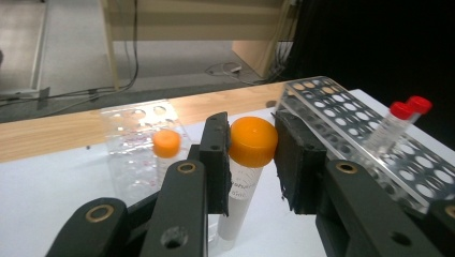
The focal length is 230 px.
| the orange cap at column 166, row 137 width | 1.8 centimetres |
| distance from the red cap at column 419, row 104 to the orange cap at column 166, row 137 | 28.3 centimetres |
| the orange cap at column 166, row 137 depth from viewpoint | 17.3 centimetres |
